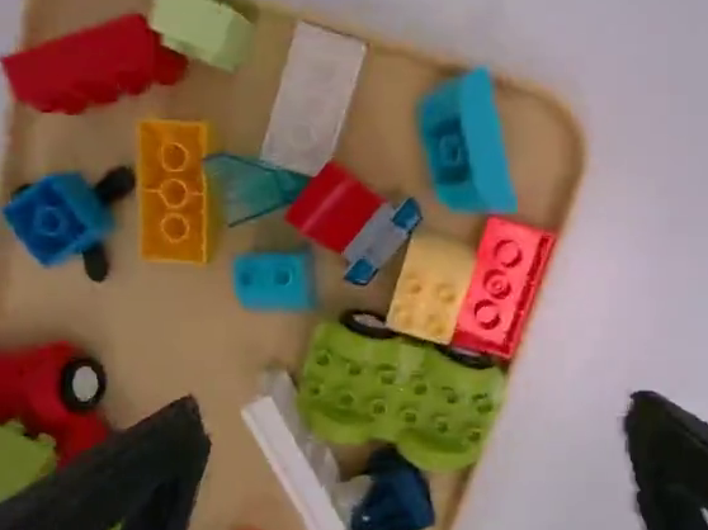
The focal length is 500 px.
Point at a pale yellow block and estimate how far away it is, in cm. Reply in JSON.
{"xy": [432, 289], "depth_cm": 23.7}
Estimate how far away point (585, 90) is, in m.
0.241
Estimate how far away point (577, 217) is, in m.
0.251
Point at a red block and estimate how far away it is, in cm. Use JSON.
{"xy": [504, 287], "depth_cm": 24.3}
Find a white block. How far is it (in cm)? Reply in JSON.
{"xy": [312, 99], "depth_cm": 22.9}
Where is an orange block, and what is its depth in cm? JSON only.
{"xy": [173, 193], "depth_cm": 23.1}
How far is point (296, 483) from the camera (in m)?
0.233
